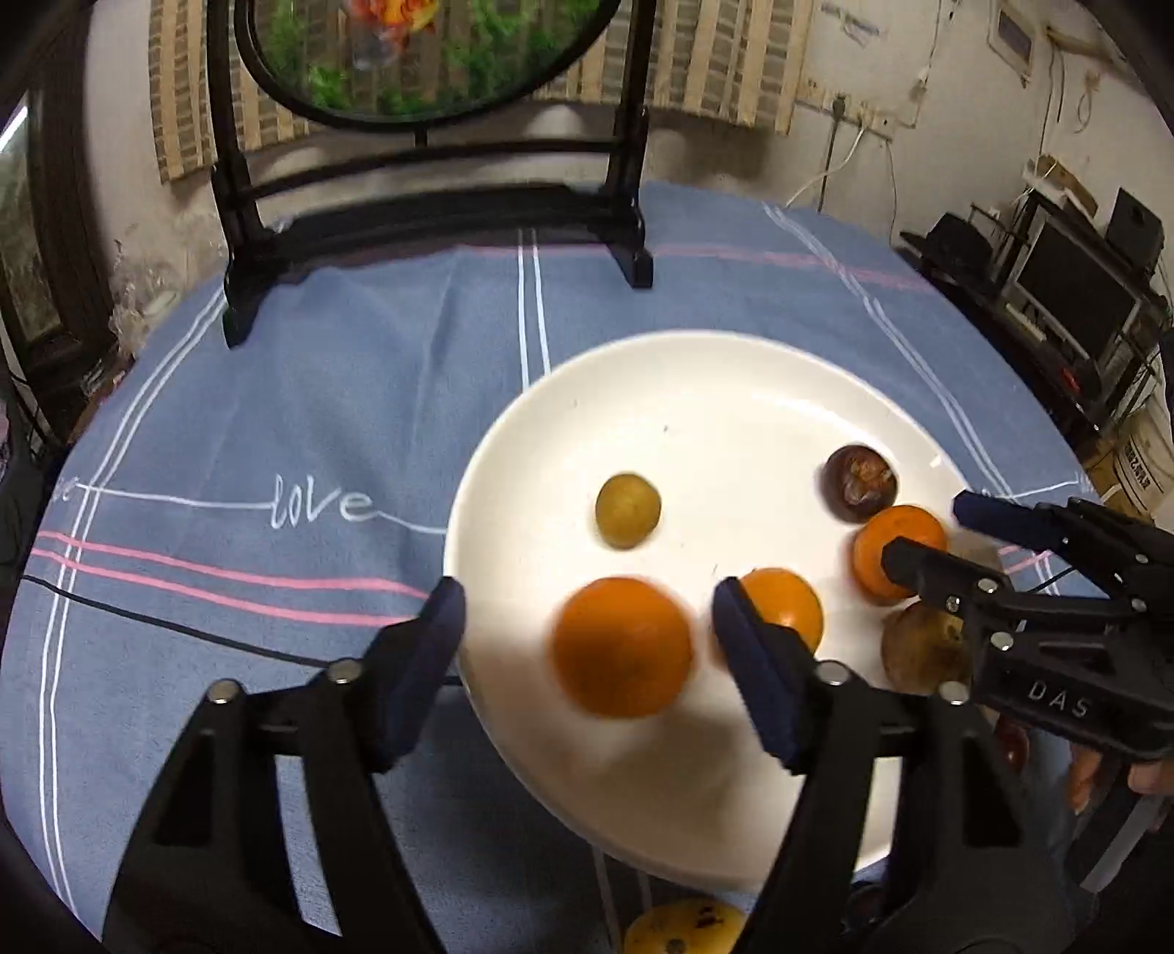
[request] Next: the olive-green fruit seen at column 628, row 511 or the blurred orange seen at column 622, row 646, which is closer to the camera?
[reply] blurred orange
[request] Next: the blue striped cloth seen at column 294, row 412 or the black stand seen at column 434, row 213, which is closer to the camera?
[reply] blue striped cloth
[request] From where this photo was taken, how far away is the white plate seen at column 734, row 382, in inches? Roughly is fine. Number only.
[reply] 9
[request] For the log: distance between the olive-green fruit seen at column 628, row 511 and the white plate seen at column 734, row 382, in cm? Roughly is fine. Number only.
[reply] 11
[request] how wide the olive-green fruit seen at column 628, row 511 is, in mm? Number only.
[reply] 26
